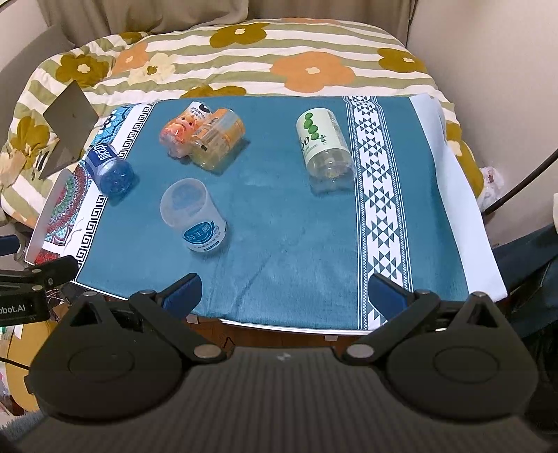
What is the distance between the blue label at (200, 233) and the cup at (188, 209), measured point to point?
It comes to 3.0 centimetres.
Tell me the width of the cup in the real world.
Around 5.2 centimetres across.
